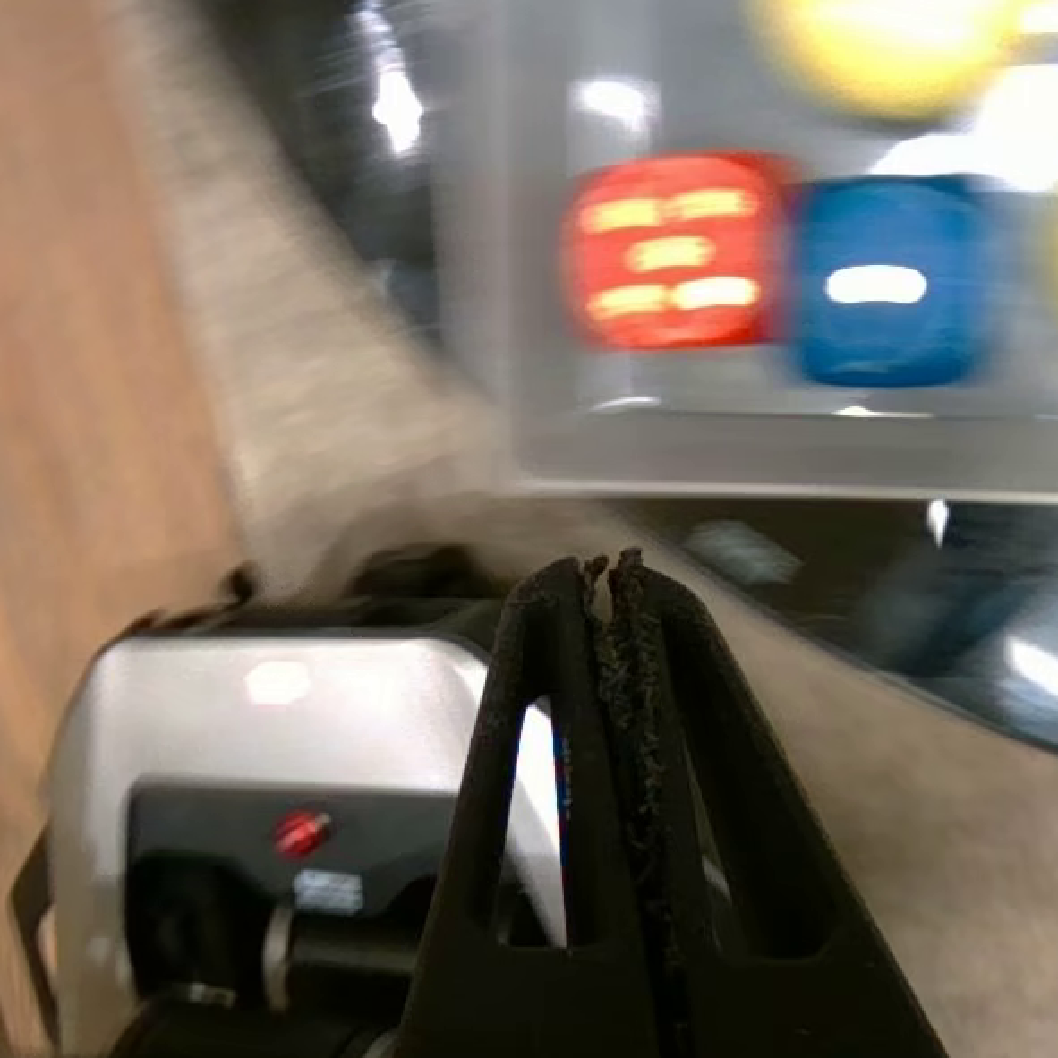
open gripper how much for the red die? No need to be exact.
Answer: roughly 0.06 m
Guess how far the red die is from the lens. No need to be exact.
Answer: roughly 0.29 m
